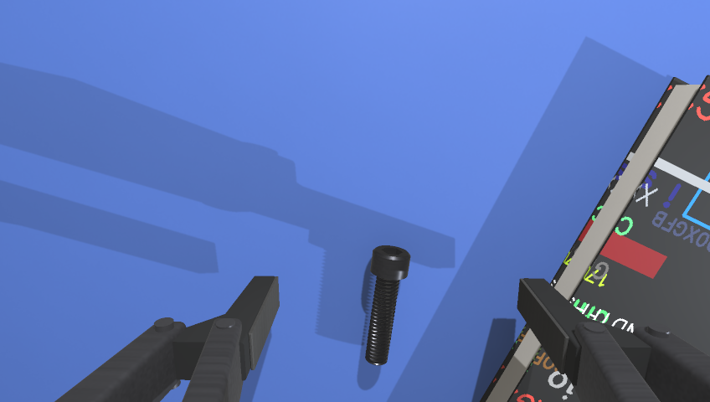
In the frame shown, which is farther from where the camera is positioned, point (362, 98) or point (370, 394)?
point (370, 394)

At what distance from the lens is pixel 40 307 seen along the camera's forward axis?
160mm

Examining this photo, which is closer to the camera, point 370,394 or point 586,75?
point 586,75

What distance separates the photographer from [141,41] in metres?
0.14

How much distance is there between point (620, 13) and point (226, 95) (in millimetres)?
123

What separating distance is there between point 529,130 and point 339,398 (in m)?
0.12

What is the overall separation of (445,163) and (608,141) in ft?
0.17

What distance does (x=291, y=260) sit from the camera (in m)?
0.16

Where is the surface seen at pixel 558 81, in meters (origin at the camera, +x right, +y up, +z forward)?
(0.063, 0.037, 0.143)

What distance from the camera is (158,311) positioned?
0.16m

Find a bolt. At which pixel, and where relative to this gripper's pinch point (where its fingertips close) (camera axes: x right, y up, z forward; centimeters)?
(384, 299), offset (-0.4, -0.3, 0.3)

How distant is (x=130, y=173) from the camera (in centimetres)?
14.9

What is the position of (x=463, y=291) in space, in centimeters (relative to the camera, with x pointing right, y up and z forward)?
(3.7, -3.1, 15.9)

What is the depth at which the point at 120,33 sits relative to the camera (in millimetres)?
140

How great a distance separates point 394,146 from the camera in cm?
14.8

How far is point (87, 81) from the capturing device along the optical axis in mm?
143

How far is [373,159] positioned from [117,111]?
0.08 metres
